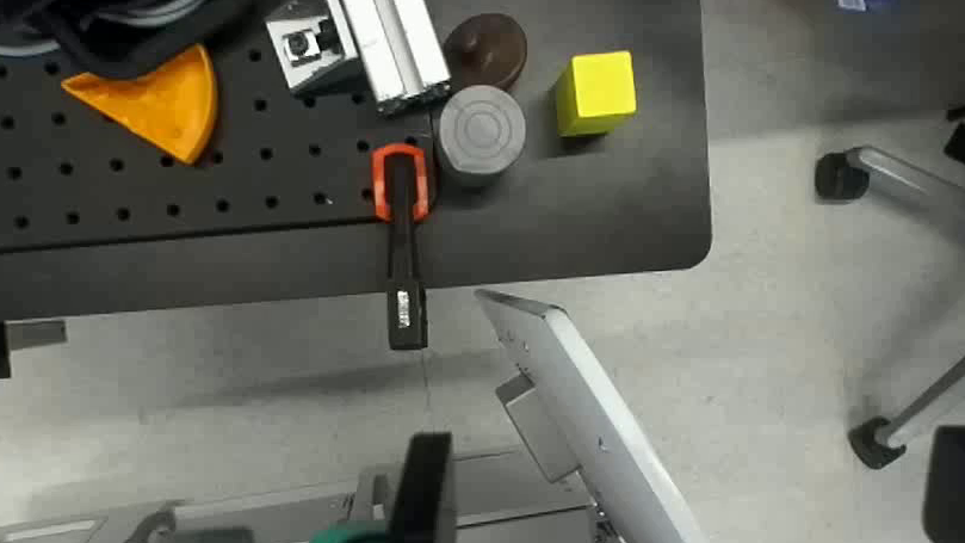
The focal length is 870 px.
viewer distance to the yellow block: 43.9 centimeters
the grey cylinder grip opening: 4.3 centimeters
depth to the grey cylinder: 43.3 centimeters
